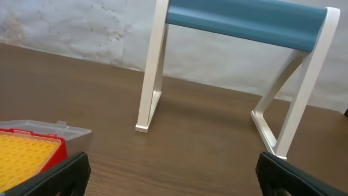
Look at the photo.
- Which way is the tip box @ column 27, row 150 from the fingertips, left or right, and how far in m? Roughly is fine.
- Left 0.18 m.
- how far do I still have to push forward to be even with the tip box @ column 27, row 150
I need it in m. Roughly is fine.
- 0.09 m.
